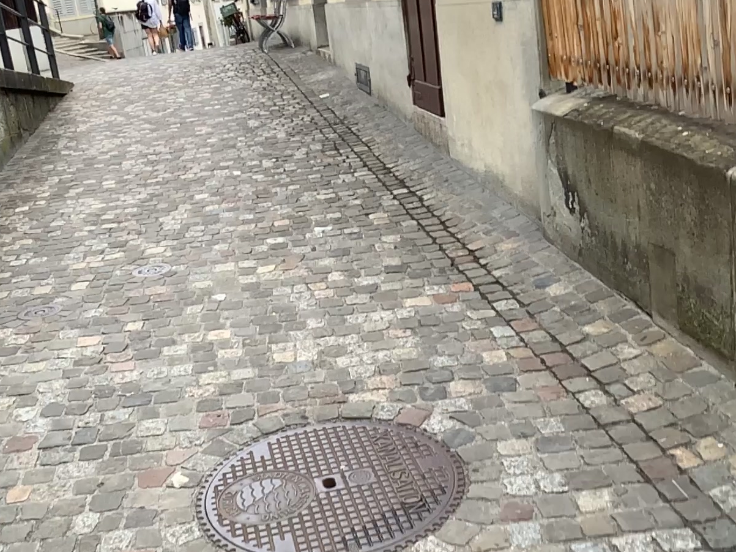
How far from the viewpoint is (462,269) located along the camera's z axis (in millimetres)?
4259

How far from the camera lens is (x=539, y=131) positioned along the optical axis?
418cm

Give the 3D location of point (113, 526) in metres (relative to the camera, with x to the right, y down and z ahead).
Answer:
(-0.68, 0.67, 2.58)

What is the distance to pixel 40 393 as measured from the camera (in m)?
3.43

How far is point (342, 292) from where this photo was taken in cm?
416

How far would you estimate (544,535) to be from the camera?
2.41m

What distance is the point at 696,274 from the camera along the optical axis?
9.73 feet

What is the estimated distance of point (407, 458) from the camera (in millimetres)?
2819

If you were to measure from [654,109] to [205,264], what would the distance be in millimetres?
2275

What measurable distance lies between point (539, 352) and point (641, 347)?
33 cm

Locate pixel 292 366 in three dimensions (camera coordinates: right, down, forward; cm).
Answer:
(-27, 32, 349)

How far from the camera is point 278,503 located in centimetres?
263

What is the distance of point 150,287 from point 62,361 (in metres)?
0.80

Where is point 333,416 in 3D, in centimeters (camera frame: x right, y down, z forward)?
(-11, 45, 310)

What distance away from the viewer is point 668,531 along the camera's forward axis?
7.84ft
